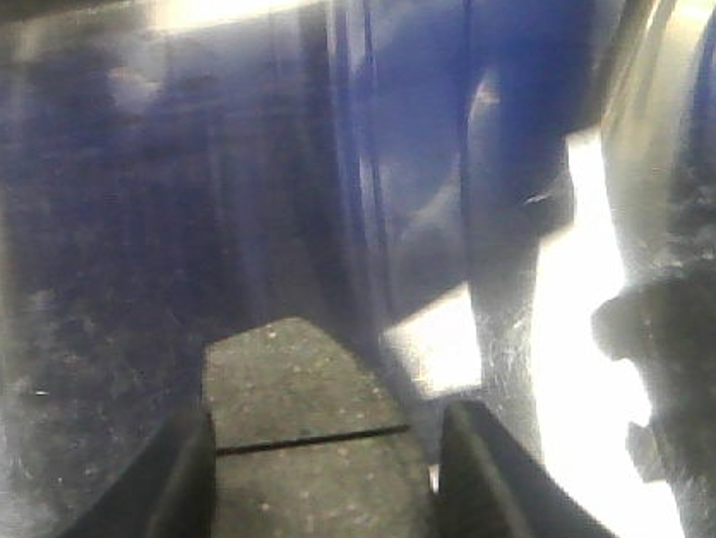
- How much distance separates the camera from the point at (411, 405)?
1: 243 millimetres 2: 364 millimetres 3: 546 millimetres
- 2
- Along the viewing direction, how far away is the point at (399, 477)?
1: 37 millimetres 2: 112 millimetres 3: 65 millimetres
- 2
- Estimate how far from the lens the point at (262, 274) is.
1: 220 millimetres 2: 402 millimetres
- 2
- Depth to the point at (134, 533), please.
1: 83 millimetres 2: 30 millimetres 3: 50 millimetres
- 1
